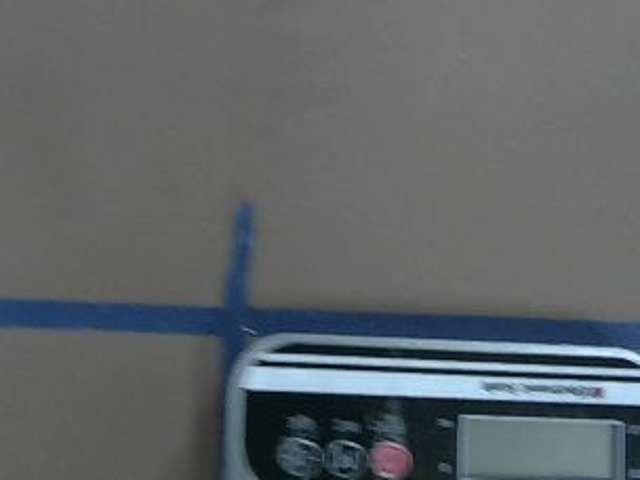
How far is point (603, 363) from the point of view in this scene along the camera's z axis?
0.961 ft

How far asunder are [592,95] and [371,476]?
13.4 centimetres

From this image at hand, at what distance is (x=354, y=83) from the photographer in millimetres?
292

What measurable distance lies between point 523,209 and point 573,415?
0.209 ft

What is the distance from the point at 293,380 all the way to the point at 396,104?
87 mm

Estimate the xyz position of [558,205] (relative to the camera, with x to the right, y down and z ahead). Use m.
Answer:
(0.074, -0.011, 0.301)

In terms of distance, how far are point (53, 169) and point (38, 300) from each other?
0.04m

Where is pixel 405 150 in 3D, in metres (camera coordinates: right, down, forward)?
(0.026, -0.027, 0.294)

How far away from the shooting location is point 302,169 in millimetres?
291

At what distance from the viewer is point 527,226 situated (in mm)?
301

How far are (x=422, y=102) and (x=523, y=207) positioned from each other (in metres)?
0.04

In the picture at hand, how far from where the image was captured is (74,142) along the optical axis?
11.11 inches

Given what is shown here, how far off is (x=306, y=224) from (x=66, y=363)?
0.264 feet

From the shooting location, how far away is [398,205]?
0.970ft

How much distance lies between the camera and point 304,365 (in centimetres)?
28.3

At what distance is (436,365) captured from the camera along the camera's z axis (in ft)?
0.94

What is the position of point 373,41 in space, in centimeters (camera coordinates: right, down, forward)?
(1.6, -6.0, 29.3)

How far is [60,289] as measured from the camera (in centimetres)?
28.4
